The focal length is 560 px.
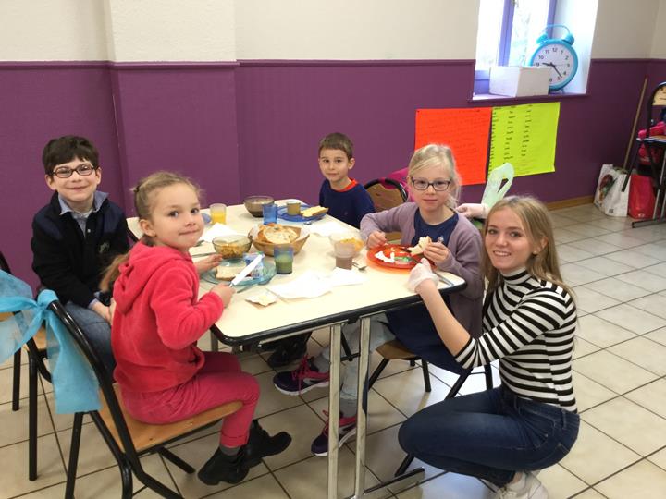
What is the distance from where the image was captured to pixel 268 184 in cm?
363

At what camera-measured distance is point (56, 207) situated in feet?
6.34

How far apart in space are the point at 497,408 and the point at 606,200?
162 inches

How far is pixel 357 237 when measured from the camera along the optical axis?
216 centimetres

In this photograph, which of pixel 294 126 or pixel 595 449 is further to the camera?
pixel 294 126

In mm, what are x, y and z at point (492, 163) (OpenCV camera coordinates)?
(1290, -699, 4555)

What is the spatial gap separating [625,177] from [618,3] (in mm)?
1483

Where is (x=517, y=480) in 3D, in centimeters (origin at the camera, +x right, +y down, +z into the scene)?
(53, 66, 161)

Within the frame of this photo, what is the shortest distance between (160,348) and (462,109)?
11.2 ft

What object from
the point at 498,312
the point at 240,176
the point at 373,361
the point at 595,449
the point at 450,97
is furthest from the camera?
the point at 450,97

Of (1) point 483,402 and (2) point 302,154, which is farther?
(2) point 302,154

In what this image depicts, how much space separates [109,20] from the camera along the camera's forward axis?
279 cm

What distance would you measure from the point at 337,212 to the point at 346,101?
1392 millimetres

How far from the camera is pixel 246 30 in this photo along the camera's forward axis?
3.28m

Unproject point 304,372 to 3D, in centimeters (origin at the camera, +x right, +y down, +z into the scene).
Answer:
(-12, 52, 237)

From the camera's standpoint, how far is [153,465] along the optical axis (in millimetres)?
1979

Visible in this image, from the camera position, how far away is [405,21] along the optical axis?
3.82 metres

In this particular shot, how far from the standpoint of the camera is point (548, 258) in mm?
1588

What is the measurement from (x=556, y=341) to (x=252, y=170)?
2.42 metres

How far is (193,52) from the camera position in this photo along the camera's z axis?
2.96 meters

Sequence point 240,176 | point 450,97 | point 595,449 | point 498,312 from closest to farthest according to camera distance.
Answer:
point 498,312 → point 595,449 → point 240,176 → point 450,97

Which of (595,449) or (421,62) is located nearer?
(595,449)

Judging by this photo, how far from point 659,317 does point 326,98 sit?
2.37 meters
